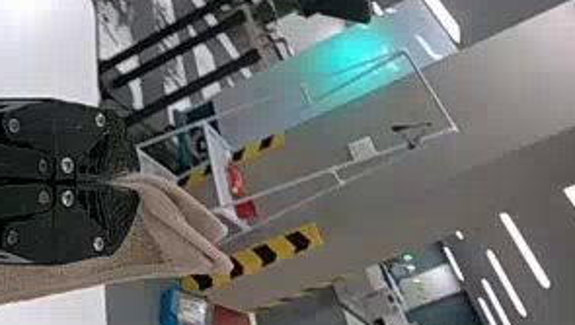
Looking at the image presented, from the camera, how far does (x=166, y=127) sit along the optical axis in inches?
112.31

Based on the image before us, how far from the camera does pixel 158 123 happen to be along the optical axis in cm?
279.6

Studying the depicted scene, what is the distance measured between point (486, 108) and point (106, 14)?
2360 mm

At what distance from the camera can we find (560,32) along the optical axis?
2.128m

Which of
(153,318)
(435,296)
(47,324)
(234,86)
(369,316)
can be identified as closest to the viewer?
(47,324)

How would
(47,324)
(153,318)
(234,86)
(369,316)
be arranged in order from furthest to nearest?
(369,316) > (234,86) > (153,318) > (47,324)

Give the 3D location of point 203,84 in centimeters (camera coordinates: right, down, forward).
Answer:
(-43.8, -40.5, 222.3)

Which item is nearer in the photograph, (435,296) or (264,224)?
(264,224)

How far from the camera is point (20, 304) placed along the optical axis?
37.8cm

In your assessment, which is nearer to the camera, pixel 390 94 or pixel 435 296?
pixel 390 94

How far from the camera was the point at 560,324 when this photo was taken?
5.693 metres

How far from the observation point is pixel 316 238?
7.028 ft

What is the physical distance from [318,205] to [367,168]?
315mm

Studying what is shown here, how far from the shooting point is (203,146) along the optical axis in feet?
8.878

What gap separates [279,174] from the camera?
2.361 meters

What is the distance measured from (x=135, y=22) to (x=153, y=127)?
982mm

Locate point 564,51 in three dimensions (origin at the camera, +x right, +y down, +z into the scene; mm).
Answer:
(1346, -539, 2077)

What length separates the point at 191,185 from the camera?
253.0cm

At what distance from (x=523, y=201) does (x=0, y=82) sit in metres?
2.645

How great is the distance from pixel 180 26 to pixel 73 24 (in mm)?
1498

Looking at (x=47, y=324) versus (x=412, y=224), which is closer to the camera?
(x=47, y=324)

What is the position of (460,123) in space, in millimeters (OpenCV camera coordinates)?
(858, -191, 2106)

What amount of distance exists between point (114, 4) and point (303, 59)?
1.377 m
